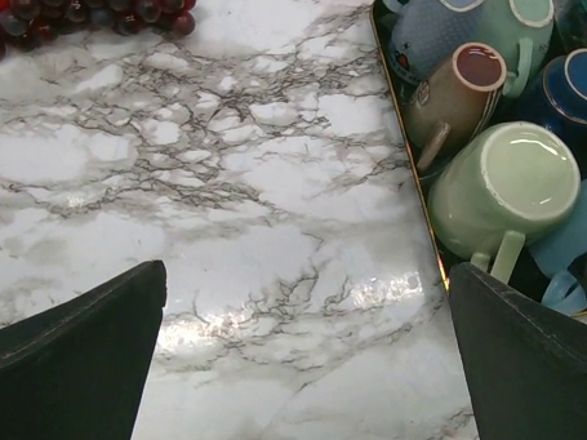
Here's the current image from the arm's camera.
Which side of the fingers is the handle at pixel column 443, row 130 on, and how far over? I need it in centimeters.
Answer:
right 9.6 cm
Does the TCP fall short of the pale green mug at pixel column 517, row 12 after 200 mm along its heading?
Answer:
yes
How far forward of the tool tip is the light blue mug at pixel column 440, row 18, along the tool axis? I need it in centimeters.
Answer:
28.0 cm
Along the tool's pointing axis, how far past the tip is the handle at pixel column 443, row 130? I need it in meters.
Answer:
0.217 m
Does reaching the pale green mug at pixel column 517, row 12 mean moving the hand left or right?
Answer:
right
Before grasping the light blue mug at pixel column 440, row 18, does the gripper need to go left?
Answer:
no
